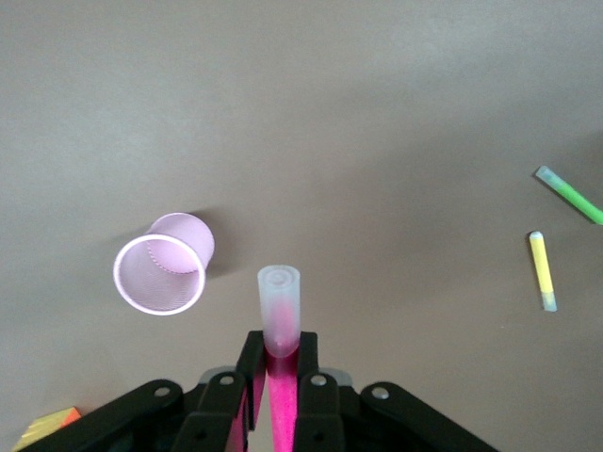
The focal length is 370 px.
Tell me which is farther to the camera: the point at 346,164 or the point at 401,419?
the point at 346,164

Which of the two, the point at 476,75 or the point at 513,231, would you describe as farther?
the point at 513,231

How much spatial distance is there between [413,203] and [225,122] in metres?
0.257

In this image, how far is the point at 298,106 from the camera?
429 millimetres

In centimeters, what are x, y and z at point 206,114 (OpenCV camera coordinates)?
(-11.3, -13.4, 42.1)

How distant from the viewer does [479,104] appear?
1.469ft

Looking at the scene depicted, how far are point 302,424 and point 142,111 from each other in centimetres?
41.5

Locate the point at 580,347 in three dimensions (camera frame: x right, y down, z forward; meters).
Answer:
(0.440, 0.186, 0.575)

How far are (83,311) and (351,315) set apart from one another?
0.362 meters

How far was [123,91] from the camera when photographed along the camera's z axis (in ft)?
1.330

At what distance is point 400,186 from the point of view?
1.541ft

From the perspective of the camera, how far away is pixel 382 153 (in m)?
0.454

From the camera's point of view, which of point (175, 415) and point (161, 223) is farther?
point (161, 223)

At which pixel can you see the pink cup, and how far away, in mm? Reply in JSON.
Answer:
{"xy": [191, 240], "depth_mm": 388}

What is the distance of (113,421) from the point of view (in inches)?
3.78

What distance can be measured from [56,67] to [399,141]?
39.8cm

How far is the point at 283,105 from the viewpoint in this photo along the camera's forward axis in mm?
427

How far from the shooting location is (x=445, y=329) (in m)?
0.541
